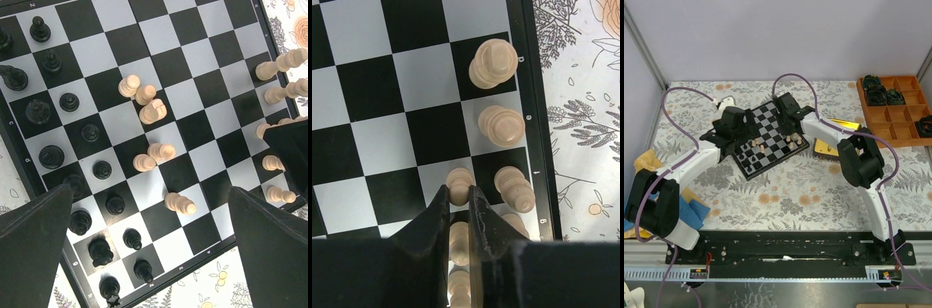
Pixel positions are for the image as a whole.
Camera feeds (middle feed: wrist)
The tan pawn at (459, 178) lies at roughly 0.149 metres from the camera.
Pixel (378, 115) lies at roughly 0.154 metres from the camera.
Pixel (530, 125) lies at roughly 0.157 metres from the camera.
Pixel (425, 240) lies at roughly 0.075 metres from the camera.
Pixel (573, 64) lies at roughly 0.168 metres from the camera.
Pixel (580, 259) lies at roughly 0.032 metres from the camera.
